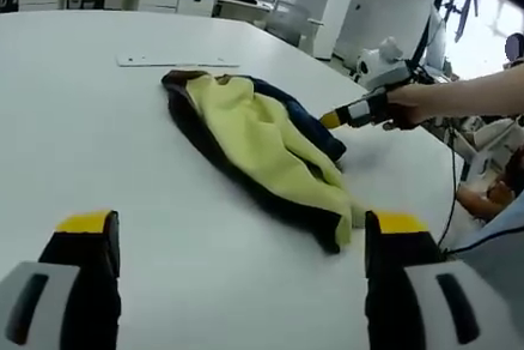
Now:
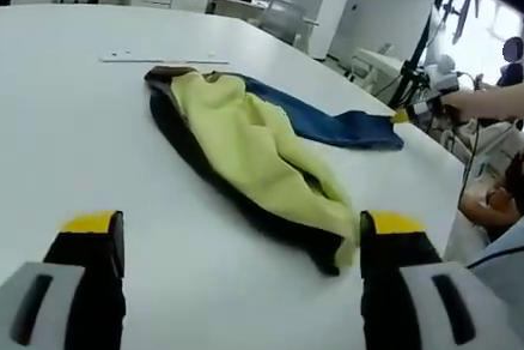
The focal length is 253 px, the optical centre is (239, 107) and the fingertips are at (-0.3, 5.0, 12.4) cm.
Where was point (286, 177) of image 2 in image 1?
[292, 167]
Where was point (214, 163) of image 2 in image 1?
[229, 157]
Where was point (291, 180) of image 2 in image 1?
[296, 169]
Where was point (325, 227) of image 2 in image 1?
[325, 207]
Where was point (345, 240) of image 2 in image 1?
[343, 217]
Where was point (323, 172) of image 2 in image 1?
[324, 161]
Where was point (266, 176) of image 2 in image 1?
[274, 167]
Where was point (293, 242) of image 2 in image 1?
[299, 224]
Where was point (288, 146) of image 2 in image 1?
[294, 140]
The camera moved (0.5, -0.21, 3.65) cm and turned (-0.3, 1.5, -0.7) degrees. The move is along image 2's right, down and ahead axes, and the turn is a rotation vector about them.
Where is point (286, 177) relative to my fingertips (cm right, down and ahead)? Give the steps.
Same point in image 1: (292, 167)
Lens distortion: too large to triangulate
Depth by eye ≈ 22.0 cm
Right of the camera ≈ 4.3 cm
Down from the camera ≈ 6.3 cm
From the fingertips = (right, down, depth) - fingertips = (4.3, 6.3, 22.0) - (-0.3, 5.0, 12.4) = (4.6, 1.3, 9.6) cm
Between the fingers? no
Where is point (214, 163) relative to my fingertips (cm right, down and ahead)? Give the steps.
Same point in image 1: (229, 157)
Lens distortion: small
With the camera's turn undone = (229, 157) rotated by (0.3, -1.5, 0.7) degrees = (222, 156)
Disparity in x = 222 - 214 = 8 px, too small to triangulate
Depth by eye ≈ 24.3 cm
Right of the camera = (x - centre x) * depth / focal length = (214 - 239) * 24.3 / 253 = -2.4 cm
Down from the camera = (y - centre y) * depth / focal length = (163 - 107) * 24.3 / 253 = 5.4 cm
From the fingertips = (right, down, depth) - fingertips = (-2.4, 5.4, 24.3) - (-0.3, 5.0, 12.4) = (-2.1, 0.4, 11.9) cm
Between the fingers? no
